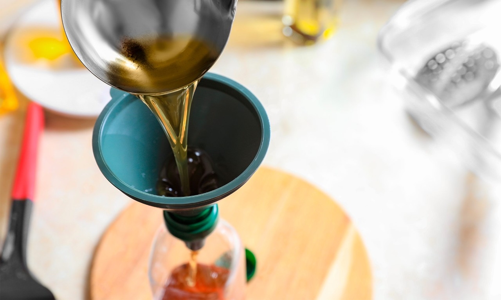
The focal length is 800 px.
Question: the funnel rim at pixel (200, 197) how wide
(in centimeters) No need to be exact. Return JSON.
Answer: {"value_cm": 10}

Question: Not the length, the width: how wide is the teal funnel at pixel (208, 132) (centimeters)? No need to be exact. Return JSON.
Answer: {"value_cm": 11}

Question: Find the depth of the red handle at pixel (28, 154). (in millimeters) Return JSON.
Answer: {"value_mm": 657}

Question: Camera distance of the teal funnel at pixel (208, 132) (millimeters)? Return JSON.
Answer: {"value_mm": 518}

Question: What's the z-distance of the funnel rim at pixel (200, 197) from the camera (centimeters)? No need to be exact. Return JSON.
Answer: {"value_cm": 44}

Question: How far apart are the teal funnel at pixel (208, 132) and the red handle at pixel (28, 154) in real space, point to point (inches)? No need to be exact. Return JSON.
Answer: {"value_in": 8}

